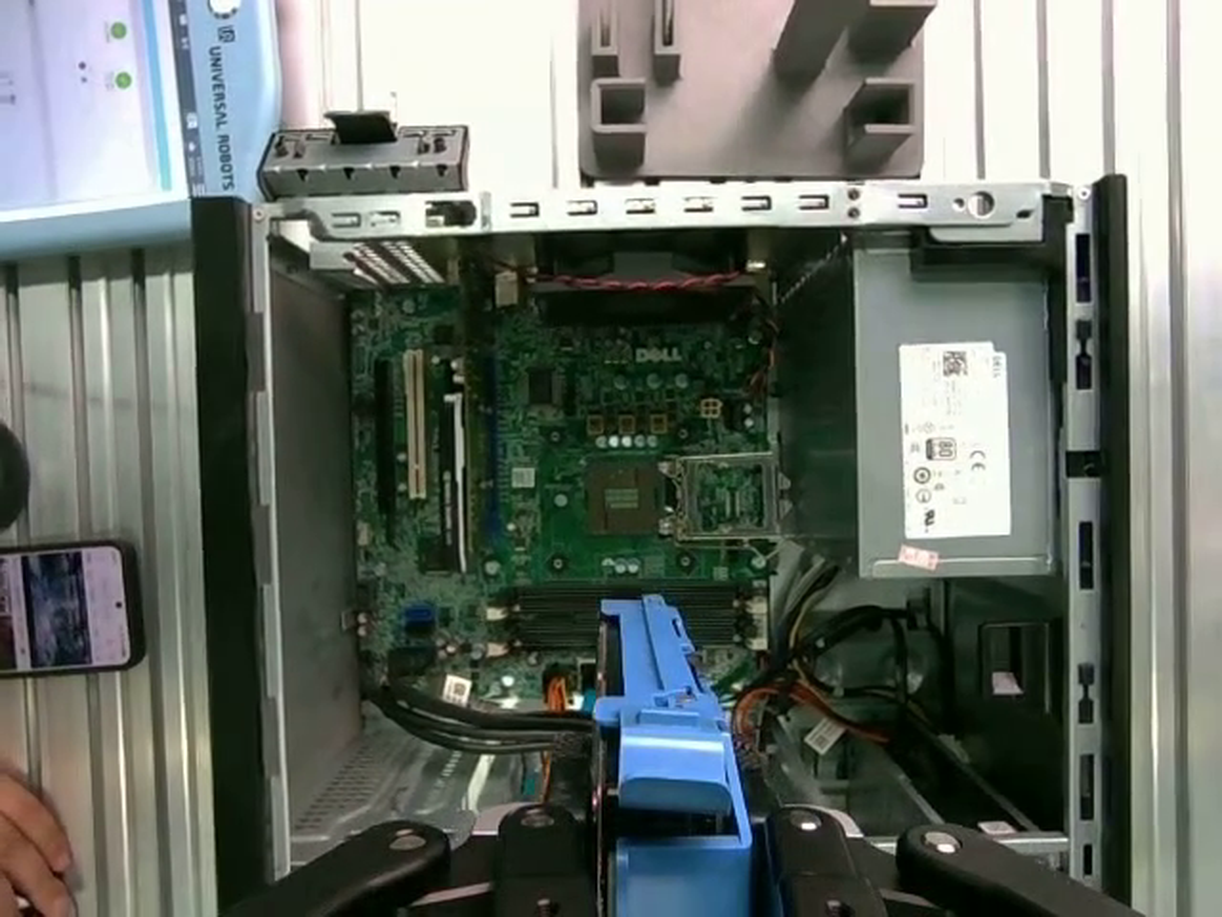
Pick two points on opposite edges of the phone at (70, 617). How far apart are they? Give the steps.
Physical size ≈ 7.9 cm
Endpoints: (66, 543), (73, 673)
Size in pixels = √((73 − 66)² + (673 − 543)²) = 130 px
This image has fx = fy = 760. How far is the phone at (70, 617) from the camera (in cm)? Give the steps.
Distance = focal length × physical size ÷ size in pixels = 760 × 7.9 ÷ 130 = 46.2 cm
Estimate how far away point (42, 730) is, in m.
0.47
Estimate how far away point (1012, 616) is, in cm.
31.7
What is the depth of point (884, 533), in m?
0.30
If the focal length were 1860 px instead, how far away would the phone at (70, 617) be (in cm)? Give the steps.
Distance = focal length × physical size ÷ size in pixels = 1860 × 7.9 ÷ 130 = 113.0 cm
